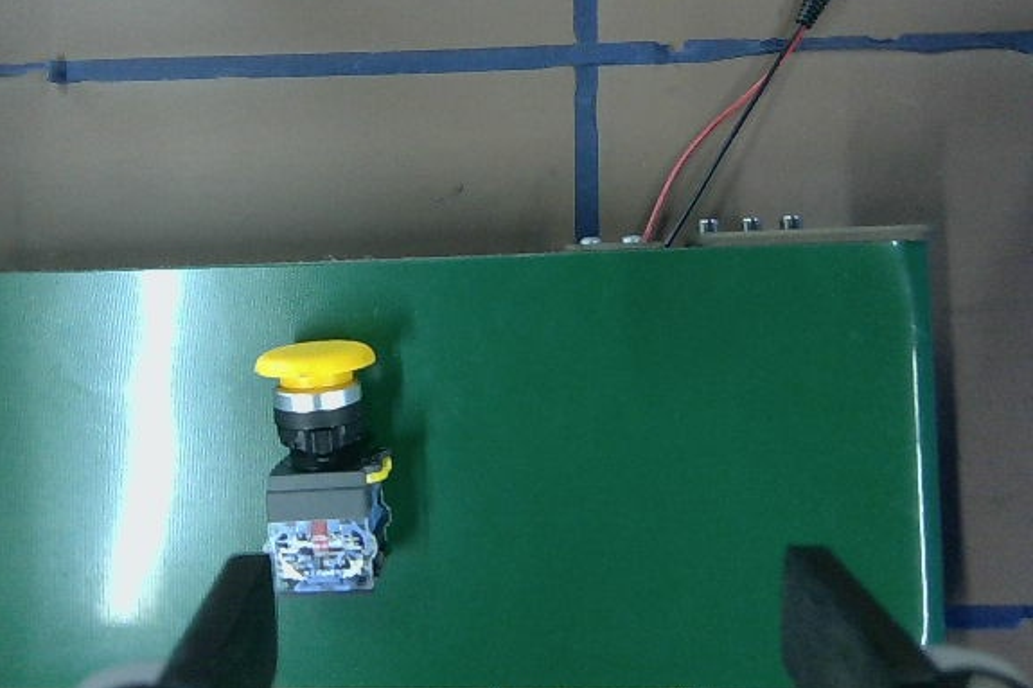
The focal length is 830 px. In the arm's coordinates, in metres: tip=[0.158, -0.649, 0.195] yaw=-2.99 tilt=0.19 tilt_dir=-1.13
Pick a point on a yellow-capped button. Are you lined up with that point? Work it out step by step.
Yellow-capped button: pixel (324, 365)
Where the gripper would land: (521, 468)
Offset right in the picture ~ -0.063 m
Offset up in the picture ~ 0.037 m
Picture right, in the arm's axes = (cos(yaw), sin(yaw)) = (cos(-2.99), sin(-2.99)) = (-0.989, -0.151)
Picture up, in the arm's axes = (-sin(yaw), cos(yaw)) = (0.151, -0.989)
Move = offset right * picture right + offset up * picture up = -0.063 * (-0.989, -0.151) + 0.037 * (0.151, -0.989) = (0.068, -0.027) m
New position = tip + move = (0.158, -0.649) + (0.068, -0.027) = (0.226, -0.676) m
Length of the move = sqrt(0.068**2 + (-0.027)**2) = 0.073 m
Lined up (within 0.02 m)? 0.073 >= 0.02, so no
